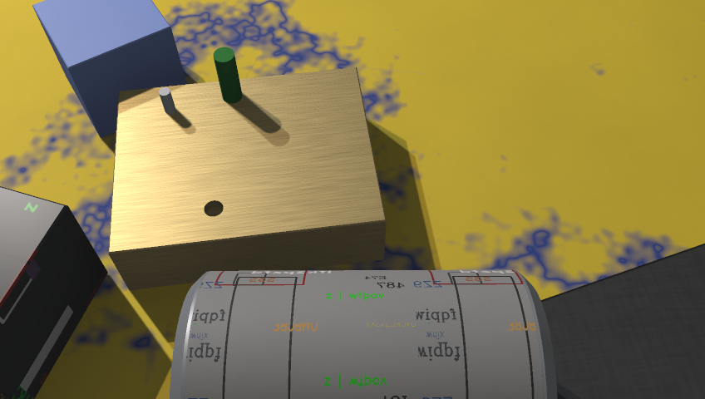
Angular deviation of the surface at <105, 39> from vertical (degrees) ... 90
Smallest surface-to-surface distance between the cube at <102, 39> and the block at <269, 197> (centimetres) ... 0.7
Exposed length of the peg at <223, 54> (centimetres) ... 2.5
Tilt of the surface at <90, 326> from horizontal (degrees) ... 0
